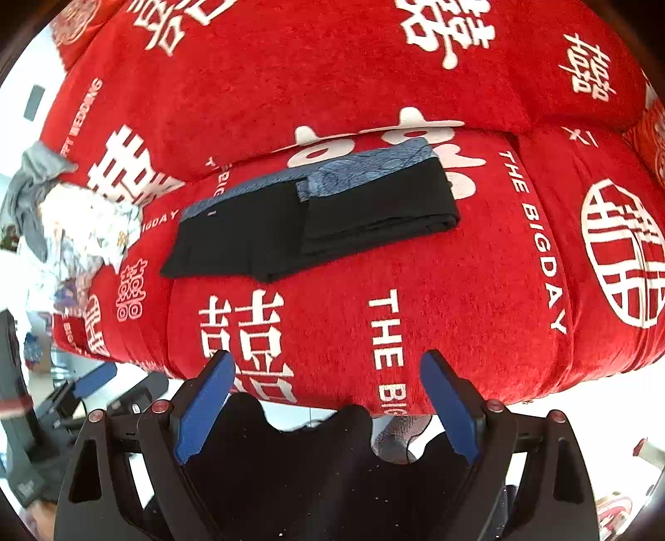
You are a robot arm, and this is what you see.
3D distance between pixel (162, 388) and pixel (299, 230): 32.4 cm
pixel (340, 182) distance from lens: 39.3 cm
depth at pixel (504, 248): 32.4 cm
